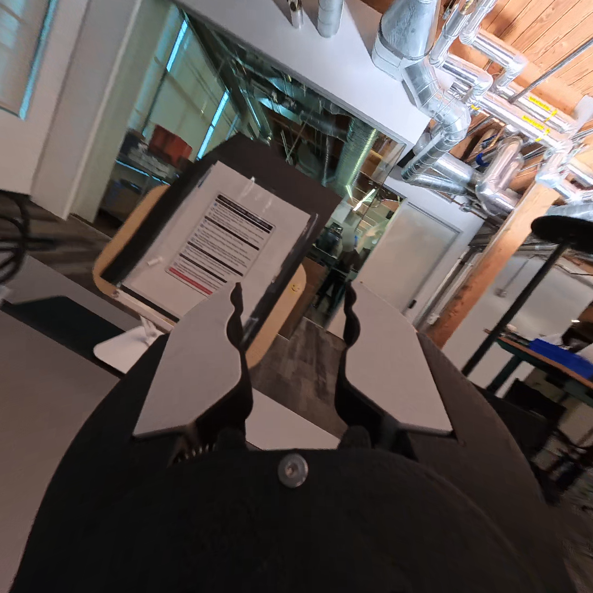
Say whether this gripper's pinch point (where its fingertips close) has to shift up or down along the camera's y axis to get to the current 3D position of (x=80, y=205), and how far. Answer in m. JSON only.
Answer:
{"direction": "up", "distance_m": 1.068}

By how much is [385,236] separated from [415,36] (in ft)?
7.512

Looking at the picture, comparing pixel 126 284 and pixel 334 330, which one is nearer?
pixel 126 284

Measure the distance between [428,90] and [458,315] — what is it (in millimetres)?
2115

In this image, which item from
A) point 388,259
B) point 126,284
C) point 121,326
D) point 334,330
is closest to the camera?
point 126,284

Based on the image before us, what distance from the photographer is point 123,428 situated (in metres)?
0.061

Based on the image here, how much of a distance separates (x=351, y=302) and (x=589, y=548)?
4172 mm

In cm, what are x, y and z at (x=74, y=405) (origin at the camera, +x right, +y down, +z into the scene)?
(-32.9, 16.1, 36.9)

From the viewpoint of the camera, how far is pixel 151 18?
8.258 feet

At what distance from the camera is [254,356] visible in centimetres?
44.4

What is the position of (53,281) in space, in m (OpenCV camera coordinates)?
(-0.568, -0.035, 0.581)

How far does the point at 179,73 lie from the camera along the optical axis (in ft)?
11.908

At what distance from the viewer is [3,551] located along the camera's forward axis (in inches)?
8.93

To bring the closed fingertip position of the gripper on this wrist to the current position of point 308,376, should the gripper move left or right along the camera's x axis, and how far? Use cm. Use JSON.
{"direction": "right", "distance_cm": 11.4}

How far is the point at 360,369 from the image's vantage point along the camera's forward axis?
0.077 m

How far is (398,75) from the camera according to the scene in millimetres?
2267

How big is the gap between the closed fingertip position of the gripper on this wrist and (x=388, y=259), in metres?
4.105

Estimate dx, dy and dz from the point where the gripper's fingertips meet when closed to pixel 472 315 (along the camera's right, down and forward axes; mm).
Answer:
(3154, 342, 4315)

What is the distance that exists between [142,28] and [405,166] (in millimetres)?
3142

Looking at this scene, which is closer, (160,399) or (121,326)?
(160,399)

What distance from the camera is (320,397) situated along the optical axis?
221.8 cm

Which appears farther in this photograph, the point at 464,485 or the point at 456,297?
the point at 456,297

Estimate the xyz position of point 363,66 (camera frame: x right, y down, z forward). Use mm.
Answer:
(626, -2155, 2328)

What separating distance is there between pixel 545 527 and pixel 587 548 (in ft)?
13.532

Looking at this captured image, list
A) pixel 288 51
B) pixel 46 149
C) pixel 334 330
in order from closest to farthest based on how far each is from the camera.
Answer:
pixel 288 51 < pixel 46 149 < pixel 334 330

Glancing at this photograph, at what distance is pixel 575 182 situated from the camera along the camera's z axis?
232.6 cm

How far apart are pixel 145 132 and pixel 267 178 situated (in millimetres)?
4321
